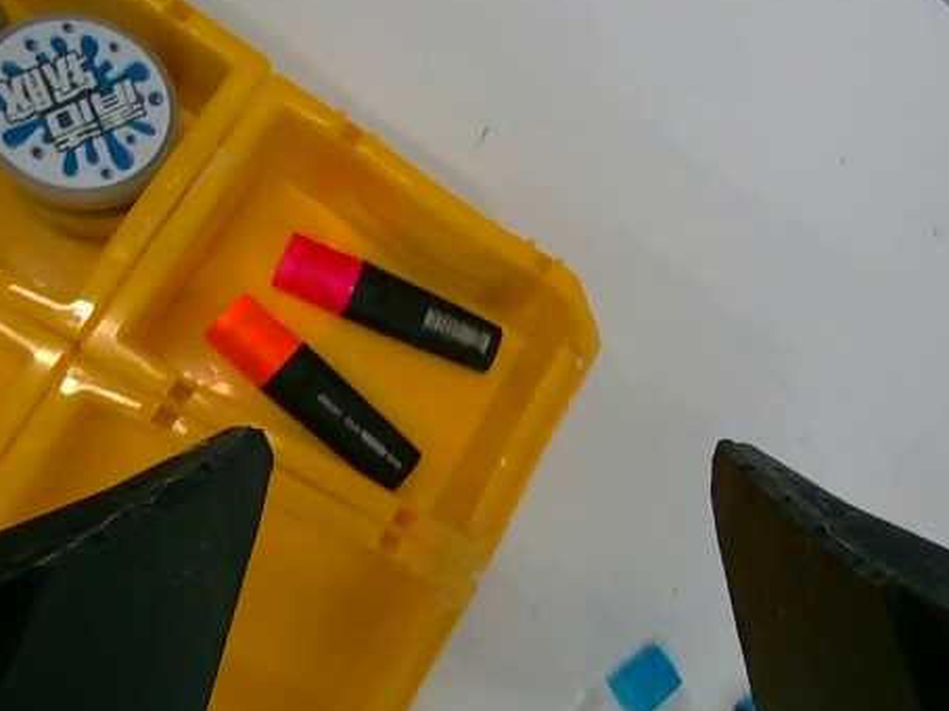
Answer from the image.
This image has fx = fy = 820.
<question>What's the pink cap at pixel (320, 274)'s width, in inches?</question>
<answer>1.3 in, roughly.</answer>
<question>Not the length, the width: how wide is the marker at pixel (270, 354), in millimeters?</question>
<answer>The marker at pixel (270, 354): about 25 mm.</answer>
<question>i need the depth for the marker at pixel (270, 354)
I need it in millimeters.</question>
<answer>Depth: 340 mm.</answer>
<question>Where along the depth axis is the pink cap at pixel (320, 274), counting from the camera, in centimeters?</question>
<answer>35.2 cm, roughly.</answer>
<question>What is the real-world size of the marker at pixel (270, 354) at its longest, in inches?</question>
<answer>I'd say 4.0 in.</answer>
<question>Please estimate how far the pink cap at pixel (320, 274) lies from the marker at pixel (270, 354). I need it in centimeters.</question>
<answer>About 4.0 cm, straight-line.</answer>
